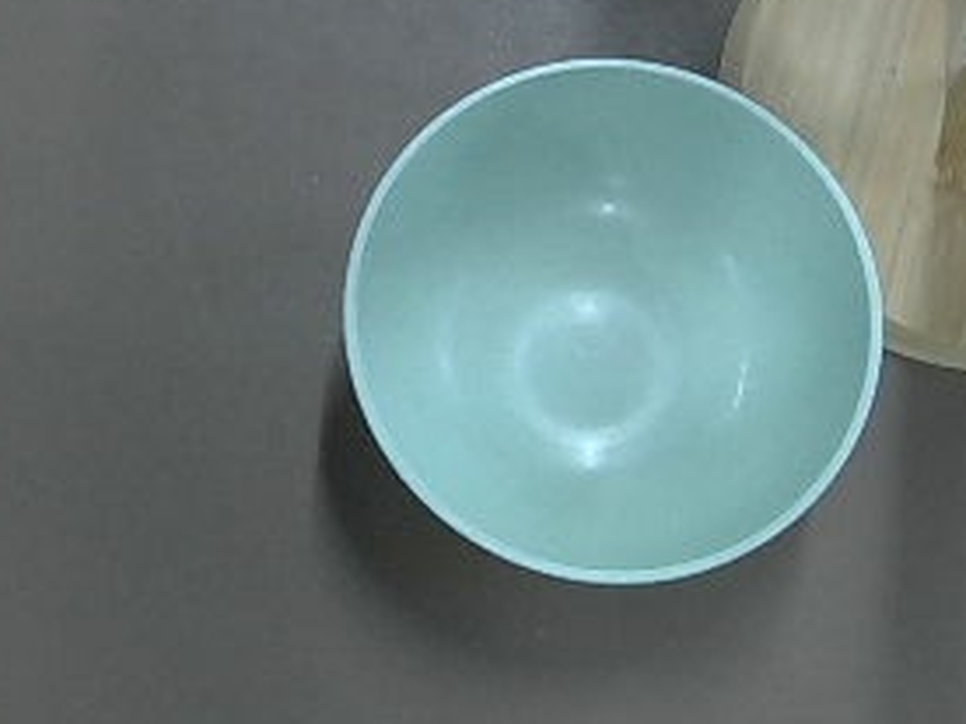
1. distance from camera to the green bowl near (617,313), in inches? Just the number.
17.8
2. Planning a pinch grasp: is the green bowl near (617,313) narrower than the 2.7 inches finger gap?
no
